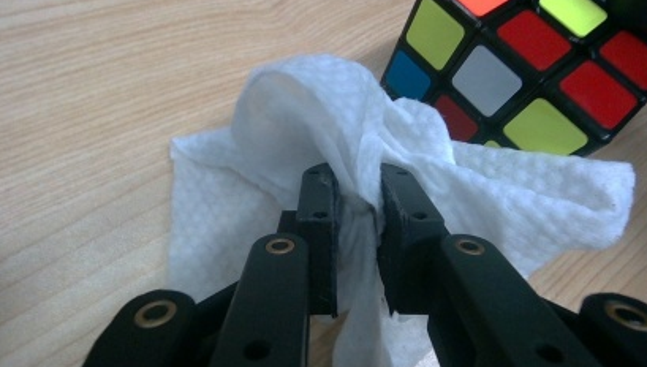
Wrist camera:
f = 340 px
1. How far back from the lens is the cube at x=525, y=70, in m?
0.087 m.
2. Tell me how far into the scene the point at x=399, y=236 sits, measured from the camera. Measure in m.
0.070 m.
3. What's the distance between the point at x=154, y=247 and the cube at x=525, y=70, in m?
0.114 m.
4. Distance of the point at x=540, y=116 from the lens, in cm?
9.1 cm.
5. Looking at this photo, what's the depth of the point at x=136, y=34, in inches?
5.2 in.
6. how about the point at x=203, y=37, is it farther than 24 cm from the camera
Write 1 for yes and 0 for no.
0
